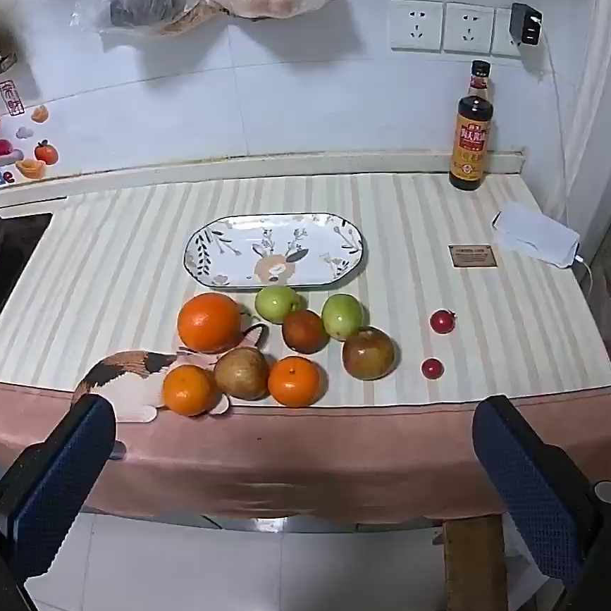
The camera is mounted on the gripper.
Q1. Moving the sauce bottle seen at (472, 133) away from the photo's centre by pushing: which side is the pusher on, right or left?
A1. left

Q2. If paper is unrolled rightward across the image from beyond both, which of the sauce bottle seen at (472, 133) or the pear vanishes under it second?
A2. the sauce bottle

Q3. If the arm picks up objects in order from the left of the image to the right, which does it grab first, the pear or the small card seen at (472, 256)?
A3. the pear

